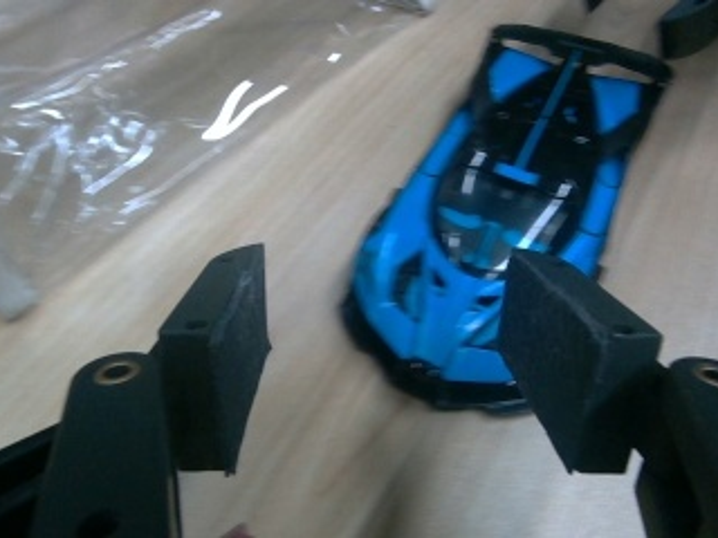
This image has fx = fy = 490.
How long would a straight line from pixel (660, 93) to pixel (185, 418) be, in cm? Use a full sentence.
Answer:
The direct distance between pixel (660, 93) and pixel (185, 418) works out to 19.0 centimeters.
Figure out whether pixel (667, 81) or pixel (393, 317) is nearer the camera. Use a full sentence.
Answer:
Out of pixel (393, 317) and pixel (667, 81), closest to the camera is pixel (393, 317).
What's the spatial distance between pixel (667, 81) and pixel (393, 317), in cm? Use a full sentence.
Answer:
The 3D distance between pixel (667, 81) and pixel (393, 317) comes to 13.6 centimeters.
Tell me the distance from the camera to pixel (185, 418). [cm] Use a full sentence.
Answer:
The estimated depth of pixel (185, 418) from the camera is 7.2 centimeters.
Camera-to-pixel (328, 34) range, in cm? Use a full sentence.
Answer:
Along the camera's viewing axis, pixel (328, 34) is 25.3 centimeters out.
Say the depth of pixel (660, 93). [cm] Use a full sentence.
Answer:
The camera depth at pixel (660, 93) is 17.6 centimeters.
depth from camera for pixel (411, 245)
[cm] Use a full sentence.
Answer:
In this image, the depth of pixel (411, 245) is roughly 14.6 centimeters.
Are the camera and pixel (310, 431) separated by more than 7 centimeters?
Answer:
yes
